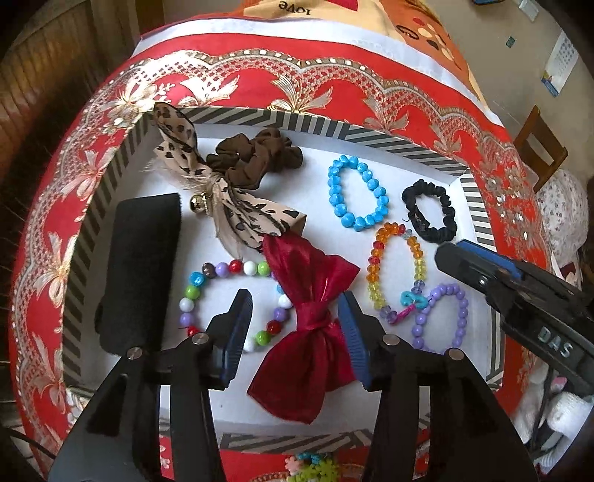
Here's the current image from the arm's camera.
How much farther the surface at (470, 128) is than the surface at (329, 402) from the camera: 0.13 m.
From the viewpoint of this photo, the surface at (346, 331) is 0.10 m away.
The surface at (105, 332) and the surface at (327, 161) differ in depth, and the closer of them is the surface at (105, 332).
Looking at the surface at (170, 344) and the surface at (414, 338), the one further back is the surface at (414, 338).
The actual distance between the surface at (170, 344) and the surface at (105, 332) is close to 0.04 m.
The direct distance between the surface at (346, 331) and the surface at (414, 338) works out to 0.08 m.
